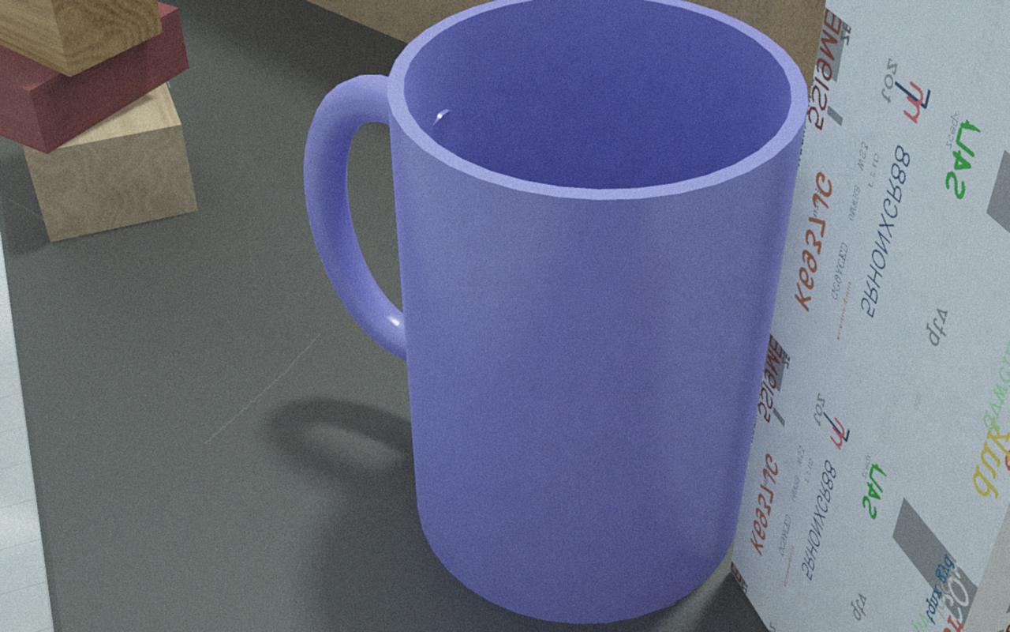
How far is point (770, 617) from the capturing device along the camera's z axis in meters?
0.273

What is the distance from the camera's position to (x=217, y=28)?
0.499 m

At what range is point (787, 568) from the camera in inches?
10.22

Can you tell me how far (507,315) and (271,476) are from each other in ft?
0.366

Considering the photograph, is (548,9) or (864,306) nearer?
(864,306)

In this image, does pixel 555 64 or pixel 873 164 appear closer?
pixel 873 164

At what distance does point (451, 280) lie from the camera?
0.231 metres

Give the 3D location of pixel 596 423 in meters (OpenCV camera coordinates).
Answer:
(0.017, 0.020, 0.239)

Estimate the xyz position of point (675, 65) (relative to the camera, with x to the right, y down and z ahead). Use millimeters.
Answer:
(36, -53, 268)

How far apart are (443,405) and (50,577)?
0.353 ft

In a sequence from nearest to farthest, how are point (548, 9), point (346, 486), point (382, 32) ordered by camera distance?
point (548, 9) → point (346, 486) → point (382, 32)

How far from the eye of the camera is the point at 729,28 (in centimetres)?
25.4

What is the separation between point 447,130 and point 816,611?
12.4cm

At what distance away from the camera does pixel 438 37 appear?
25.2cm

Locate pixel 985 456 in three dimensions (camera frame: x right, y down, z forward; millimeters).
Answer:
(71, 21, 187)

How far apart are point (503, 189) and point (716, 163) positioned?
80mm

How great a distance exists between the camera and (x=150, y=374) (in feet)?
1.123

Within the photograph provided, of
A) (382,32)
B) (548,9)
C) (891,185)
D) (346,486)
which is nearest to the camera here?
(891,185)

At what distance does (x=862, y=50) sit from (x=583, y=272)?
0.058 metres

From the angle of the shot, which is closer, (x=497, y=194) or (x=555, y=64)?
(x=497, y=194)

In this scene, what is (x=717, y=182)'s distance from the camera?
210mm

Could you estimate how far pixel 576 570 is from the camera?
267 mm
